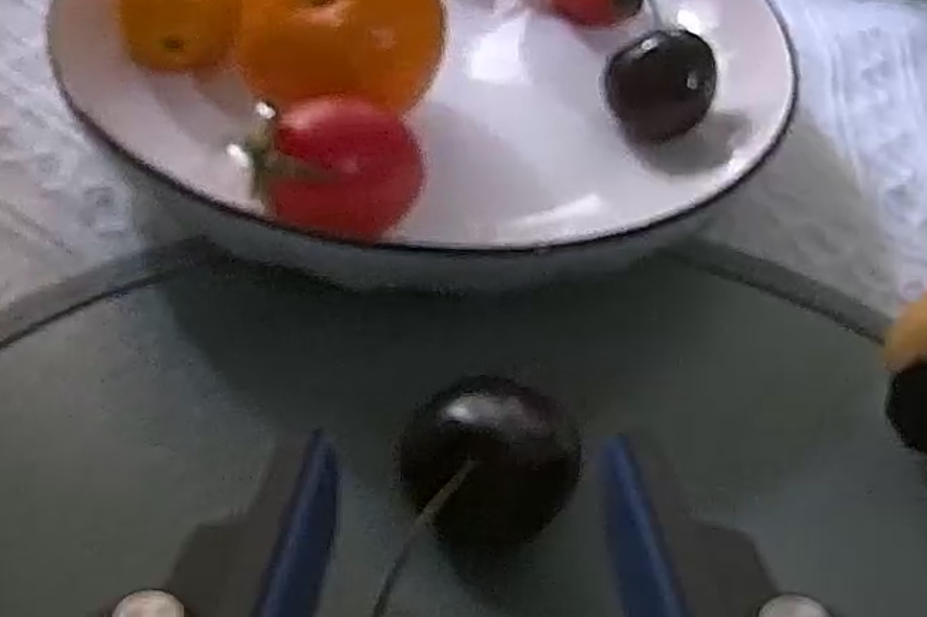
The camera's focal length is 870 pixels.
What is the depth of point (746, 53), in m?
0.205
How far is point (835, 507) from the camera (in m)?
0.152
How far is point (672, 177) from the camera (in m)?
0.189
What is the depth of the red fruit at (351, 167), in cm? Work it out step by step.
Real size ≈ 3.1 cm
Edges: (255, 167), (423, 167)
Size in pixels = 423 − 255 = 168 px
Distance = focal length × real size ÷ size in pixels = 870 × 3.1 ÷ 168 = 16.1 cm
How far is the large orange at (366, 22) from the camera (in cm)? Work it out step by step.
Real size ≈ 4.2 cm
Edges: (241, 18), (444, 25)
Size in pixels = √((444 − 241)² + (25 − 18)²) = 203 px
Distance = focal length × real size ÷ size in pixels = 870 × 4.2 ÷ 203 = 18.0 cm
